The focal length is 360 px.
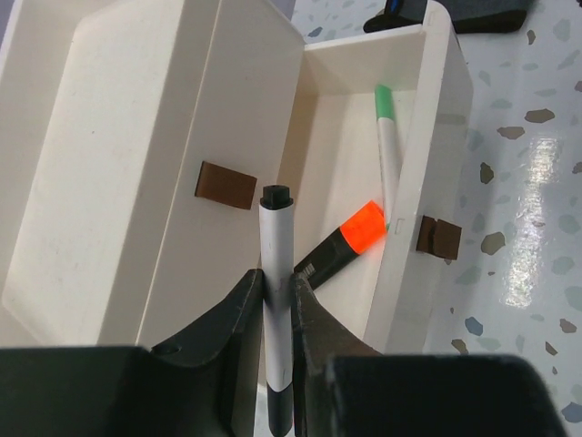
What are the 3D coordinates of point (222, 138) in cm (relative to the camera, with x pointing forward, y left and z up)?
(20.5, 4.3, 4.8)

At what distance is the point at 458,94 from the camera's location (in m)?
0.223

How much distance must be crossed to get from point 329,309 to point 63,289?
0.183 meters

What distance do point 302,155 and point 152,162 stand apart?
168 mm

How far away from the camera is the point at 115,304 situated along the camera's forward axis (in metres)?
0.171

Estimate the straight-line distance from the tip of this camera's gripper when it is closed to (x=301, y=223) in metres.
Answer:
0.163

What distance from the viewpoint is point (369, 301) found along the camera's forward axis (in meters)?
0.261

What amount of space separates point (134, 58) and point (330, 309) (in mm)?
221

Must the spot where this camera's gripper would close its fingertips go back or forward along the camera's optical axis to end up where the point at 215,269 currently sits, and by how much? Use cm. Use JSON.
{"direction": "forward", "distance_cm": 6.5}

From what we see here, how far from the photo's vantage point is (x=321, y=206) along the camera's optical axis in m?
0.301

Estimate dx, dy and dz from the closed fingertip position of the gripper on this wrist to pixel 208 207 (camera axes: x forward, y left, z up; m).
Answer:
(0.055, 0.042, 0.033)

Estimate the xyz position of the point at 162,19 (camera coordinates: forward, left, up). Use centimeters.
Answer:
(18.6, 7.1, 10.7)

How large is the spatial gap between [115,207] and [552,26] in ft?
1.218

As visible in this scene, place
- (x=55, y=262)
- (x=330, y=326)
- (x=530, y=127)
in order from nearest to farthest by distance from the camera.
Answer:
(x=330, y=326) < (x=55, y=262) < (x=530, y=127)

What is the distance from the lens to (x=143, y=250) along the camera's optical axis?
17.8 cm

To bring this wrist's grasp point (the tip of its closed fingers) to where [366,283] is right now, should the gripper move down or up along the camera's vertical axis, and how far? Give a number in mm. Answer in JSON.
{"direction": "down", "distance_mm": 22}

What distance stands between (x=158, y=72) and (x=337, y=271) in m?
0.179

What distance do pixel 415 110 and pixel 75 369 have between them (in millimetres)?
203

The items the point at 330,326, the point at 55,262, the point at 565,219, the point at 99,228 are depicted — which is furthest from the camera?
the point at 565,219

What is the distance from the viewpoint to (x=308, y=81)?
300 millimetres

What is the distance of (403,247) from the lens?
18.9 centimetres

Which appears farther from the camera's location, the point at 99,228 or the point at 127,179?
the point at 99,228

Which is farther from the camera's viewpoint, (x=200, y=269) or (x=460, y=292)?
(x=460, y=292)

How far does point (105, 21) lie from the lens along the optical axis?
0.842 feet

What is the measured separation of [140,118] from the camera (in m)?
0.181

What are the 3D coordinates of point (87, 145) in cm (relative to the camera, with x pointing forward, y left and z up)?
(23.3, 13.9, 5.1)

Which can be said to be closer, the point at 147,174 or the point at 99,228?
the point at 147,174
